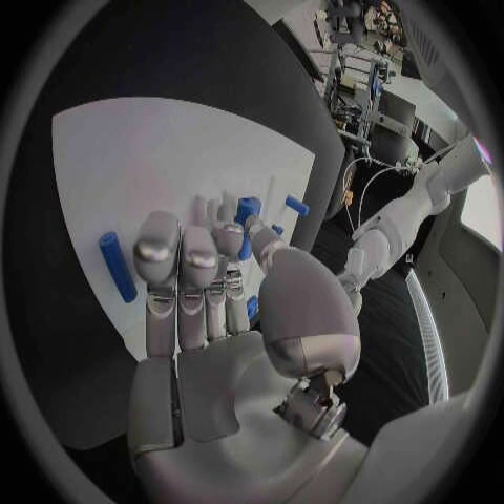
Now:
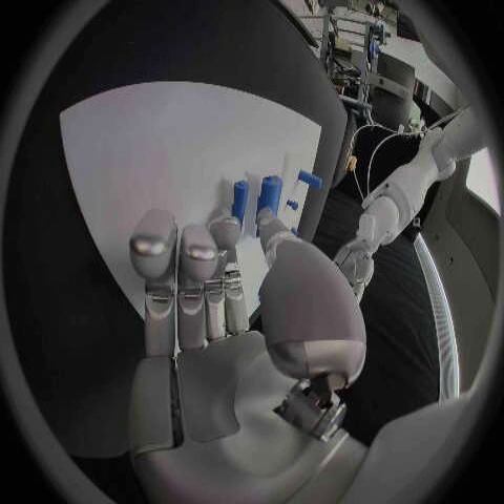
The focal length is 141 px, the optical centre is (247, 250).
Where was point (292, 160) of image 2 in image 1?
[278, 184]
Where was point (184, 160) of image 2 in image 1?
[159, 170]
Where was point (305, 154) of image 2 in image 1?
[294, 181]
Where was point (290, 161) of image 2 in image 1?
[276, 185]
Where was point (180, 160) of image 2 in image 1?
[155, 169]
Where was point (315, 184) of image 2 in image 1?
[302, 211]
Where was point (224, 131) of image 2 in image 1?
[203, 146]
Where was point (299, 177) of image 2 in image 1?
[287, 203]
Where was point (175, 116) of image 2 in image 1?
[154, 125]
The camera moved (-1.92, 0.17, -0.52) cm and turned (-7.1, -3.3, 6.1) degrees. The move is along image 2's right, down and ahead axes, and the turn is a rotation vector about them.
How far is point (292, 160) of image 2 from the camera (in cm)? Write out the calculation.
In image 1: (278, 184)
Lens distortion: too large to triangulate
Estimated depth ≈ 19.8 cm
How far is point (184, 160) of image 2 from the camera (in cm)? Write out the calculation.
In image 1: (159, 170)
Lens distortion: too large to triangulate
Estimated depth ≈ 8.7 cm
